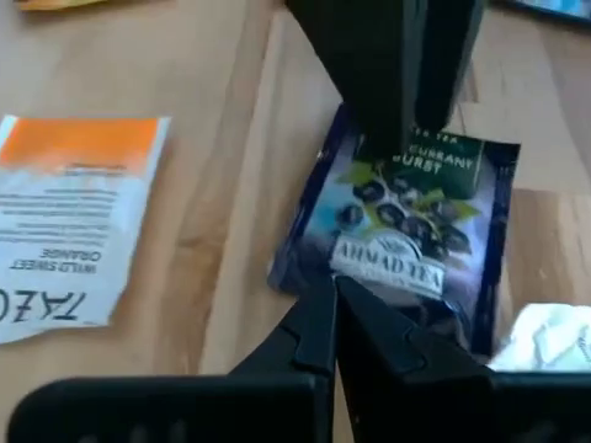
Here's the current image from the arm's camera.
[request] Which one is less deep in the scene, the spot at pixel (16, 170) or the spot at pixel (413, 55)?
[reply] spot at pixel (413, 55)
[request] Estimate the distance that separates the white-and-orange packet near (49, 228) and the dark packet near (405, 234). Give it in cm.
[reply] 11.0
[request] Taking depth into account, what's the distance between the spot at pixel (298, 222) and the spot at pixel (437, 175)? Give it in cm.
[reply] 5.0
[request] How much distance lies between the spot at pixel (117, 249) and the spot at pixel (137, 254), point to point? Give it in cm.
[reply] 0.6
